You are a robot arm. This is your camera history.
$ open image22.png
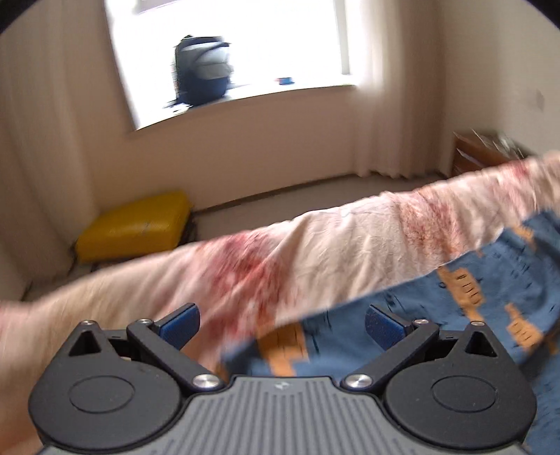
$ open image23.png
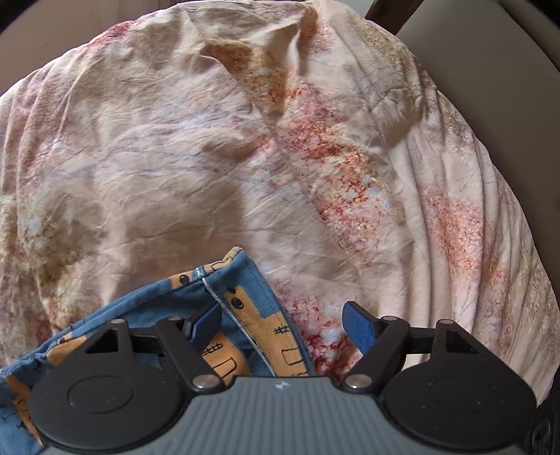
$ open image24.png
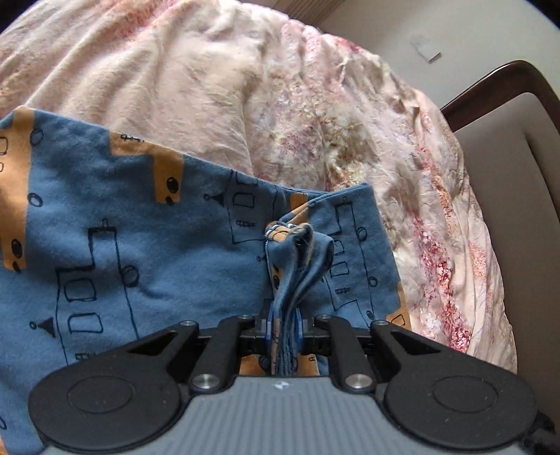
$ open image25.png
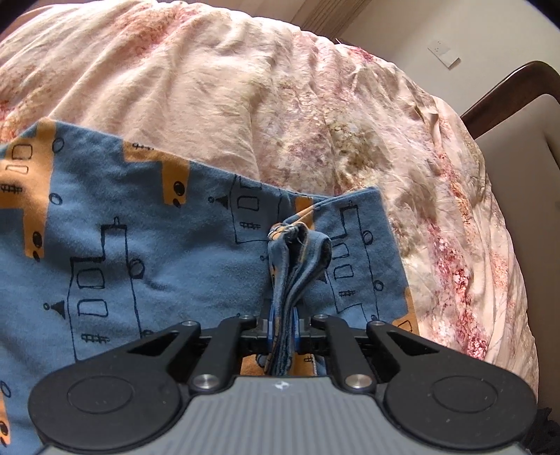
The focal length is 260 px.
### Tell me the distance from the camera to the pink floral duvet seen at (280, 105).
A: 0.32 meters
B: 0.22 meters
B: 0.22 meters

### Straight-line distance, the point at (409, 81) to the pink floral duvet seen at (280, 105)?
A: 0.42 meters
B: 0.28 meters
A: 0.42 meters

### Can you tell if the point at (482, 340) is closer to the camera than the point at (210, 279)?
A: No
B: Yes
A: No

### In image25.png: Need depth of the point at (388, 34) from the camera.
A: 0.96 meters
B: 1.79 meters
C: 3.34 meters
A: 0.96 meters

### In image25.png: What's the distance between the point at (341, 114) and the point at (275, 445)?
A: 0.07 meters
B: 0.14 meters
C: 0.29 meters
C: 0.29 meters

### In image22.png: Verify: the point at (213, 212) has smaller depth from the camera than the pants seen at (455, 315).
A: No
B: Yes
A: No

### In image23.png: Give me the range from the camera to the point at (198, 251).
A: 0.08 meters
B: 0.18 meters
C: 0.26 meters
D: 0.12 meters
B: 0.18 meters

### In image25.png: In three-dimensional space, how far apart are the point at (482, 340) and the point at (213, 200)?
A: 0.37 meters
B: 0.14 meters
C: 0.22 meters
A: 0.37 meters

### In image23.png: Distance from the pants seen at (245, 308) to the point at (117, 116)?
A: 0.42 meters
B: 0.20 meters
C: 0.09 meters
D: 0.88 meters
B: 0.20 meters

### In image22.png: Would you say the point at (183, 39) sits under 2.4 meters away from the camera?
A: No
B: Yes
B: Yes

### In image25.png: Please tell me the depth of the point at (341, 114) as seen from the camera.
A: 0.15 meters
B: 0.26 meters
B: 0.26 meters

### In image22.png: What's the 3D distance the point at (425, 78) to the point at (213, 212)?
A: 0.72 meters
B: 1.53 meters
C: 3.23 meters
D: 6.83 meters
B: 1.53 meters

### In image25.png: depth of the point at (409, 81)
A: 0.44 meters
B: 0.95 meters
A: 0.44 meters

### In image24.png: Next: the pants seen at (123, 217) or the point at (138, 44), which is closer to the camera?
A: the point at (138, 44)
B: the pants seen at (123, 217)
B: the pants seen at (123, 217)

